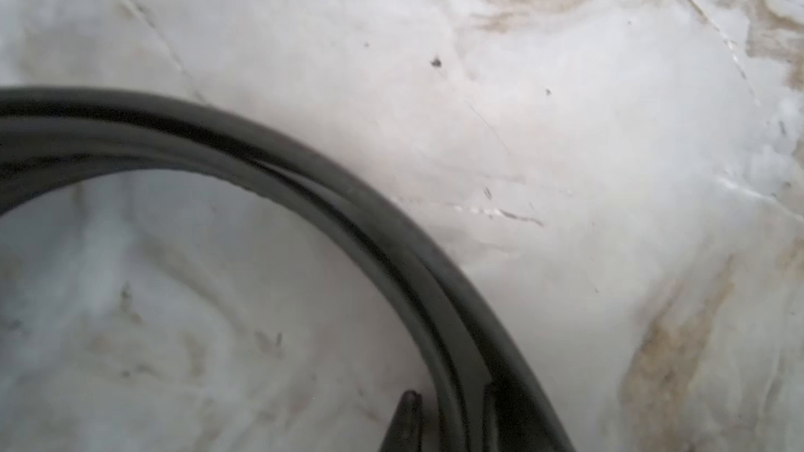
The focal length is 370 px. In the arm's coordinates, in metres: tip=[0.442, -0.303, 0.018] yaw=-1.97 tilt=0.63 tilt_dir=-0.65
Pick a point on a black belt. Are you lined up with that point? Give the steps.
Black belt: at (20, 144)
Where the gripper would land if lowered straight down: (440, 409)
Gap right in the image ≈ -0.092 m
Gap up in the image ≈ 0.059 m
Image right, in the arm's axes = (cos(yaw), sin(yaw)) = (cos(-1.97), sin(-1.97)) = (-0.389, -0.921)
Image up, in the arm's axes = (-sin(yaw), cos(yaw)) = (0.921, -0.389)
Move = gap right · image right + gap up · image up = -0.092 · (-0.389, -0.921) + 0.059 · (0.921, -0.389) = (0.090, 0.062) m
New position = tip + move = (0.442, -0.303) + (0.090, 0.062) = (0.532, -0.241) m
Length of the move = √(0.090² + 0.062²) = 0.109 m
Lined up (within 0.02 m)? 0.109 ≥ 0.02, so no
